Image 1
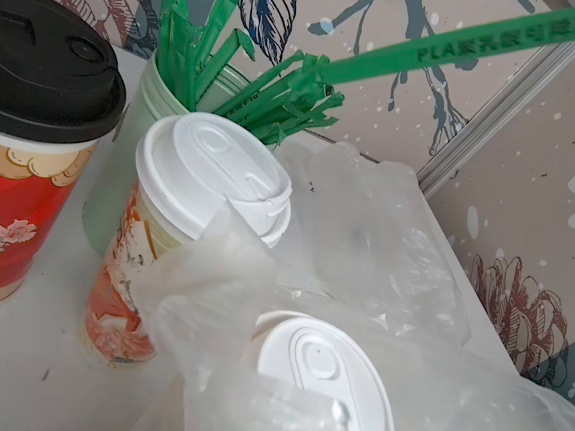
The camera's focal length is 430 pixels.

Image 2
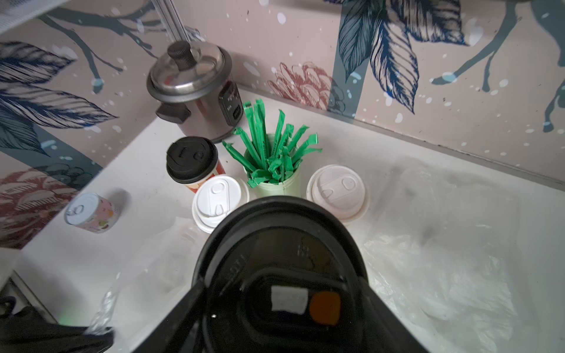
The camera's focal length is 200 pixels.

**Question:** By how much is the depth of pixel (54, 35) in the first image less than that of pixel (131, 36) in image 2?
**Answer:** 36.9 cm

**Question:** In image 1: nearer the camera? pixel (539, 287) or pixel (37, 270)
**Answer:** Pixel (37, 270)

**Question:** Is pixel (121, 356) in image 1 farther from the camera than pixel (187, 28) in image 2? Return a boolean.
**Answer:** False

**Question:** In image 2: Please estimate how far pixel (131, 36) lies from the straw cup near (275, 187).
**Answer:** 64.4 cm

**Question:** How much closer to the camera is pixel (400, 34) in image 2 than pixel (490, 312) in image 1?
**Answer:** 39.0 cm

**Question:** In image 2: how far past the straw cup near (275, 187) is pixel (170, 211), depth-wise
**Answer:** 15.9 cm

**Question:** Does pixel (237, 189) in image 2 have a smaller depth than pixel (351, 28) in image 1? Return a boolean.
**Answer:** True

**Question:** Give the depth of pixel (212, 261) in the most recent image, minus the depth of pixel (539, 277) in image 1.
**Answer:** -64.5 cm

